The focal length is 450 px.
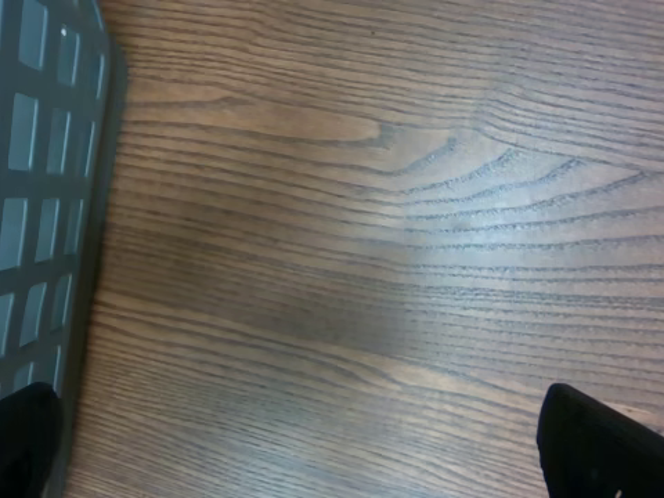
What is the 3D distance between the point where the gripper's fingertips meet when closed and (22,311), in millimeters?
138

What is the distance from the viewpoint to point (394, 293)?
24.7cm

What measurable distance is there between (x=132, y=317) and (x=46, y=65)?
145 millimetres

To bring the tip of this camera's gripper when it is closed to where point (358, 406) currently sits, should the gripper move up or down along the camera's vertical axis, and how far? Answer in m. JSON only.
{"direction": "down", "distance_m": 0.054}

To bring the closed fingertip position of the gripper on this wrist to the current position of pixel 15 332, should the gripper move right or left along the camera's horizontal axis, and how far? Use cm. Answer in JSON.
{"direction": "left", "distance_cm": 11.7}

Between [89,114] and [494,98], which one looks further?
[494,98]

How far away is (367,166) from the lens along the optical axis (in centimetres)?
24.2

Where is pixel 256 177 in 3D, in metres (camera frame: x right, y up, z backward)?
(-0.042, 0.039, -0.245)

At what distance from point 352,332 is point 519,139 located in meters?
0.13

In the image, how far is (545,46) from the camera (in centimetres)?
23.4

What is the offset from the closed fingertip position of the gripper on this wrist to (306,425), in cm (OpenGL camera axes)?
(-0.6, -6.6, -15.9)

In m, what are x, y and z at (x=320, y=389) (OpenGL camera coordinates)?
(-0.007, -0.079, -0.252)

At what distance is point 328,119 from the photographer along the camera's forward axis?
0.24 meters

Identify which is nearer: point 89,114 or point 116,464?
point 89,114

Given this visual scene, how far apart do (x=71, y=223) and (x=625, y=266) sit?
27.4 cm

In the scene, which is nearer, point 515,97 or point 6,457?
point 6,457

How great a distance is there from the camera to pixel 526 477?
251 mm

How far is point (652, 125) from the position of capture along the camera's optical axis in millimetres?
235

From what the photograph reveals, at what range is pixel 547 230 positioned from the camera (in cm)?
24.1

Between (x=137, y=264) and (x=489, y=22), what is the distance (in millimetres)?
229

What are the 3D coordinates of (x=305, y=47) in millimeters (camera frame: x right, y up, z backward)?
(-15, 107, -239)

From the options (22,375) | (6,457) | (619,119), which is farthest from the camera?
(619,119)

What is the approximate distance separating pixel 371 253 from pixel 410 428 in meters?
0.10

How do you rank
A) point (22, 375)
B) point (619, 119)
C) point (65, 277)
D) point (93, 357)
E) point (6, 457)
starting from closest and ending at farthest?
point (6, 457), point (22, 375), point (65, 277), point (619, 119), point (93, 357)

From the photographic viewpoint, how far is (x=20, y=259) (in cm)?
16.3

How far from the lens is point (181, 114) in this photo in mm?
244
